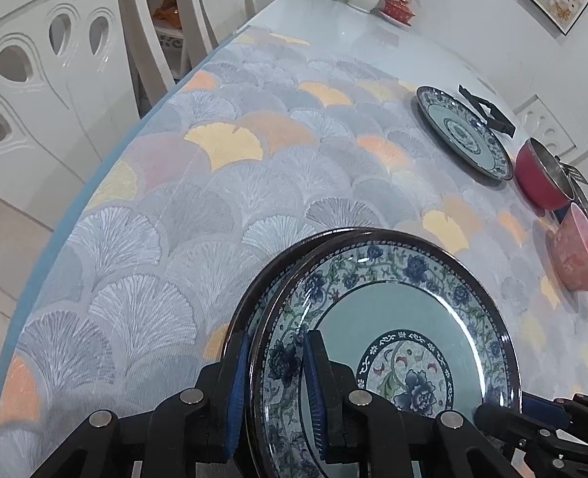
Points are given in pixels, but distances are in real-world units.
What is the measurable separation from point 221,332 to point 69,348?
78 mm

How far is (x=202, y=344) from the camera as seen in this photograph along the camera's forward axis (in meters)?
0.13

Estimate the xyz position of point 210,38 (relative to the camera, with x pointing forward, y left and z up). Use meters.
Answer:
(0.472, 0.151, 0.390)

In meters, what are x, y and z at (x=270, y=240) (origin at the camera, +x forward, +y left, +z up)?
(0.175, 0.014, -0.001)

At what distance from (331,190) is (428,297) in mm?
99

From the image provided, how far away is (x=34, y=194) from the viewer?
20.5cm

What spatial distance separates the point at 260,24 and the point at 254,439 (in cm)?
52.7

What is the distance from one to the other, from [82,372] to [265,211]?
0.14m

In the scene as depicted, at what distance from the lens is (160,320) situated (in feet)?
0.43

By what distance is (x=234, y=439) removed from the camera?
0.07 metres

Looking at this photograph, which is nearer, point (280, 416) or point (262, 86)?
point (280, 416)

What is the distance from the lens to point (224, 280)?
0.504 feet

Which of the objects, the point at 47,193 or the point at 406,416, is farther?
the point at 47,193

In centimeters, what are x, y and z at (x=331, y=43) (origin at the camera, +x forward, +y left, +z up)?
(42.4, -6.7, 32.5)

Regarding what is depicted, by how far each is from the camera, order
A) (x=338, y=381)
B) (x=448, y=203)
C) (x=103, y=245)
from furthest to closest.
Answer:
(x=448, y=203)
(x=103, y=245)
(x=338, y=381)

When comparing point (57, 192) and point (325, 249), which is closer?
point (325, 249)

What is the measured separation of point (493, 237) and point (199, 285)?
279mm

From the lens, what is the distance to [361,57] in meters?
0.42

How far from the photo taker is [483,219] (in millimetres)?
271

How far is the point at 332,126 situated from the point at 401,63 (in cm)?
38.3

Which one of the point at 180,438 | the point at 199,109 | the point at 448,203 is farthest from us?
the point at 448,203

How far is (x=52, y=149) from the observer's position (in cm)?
21.8

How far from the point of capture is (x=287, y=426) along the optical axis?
0.10 metres
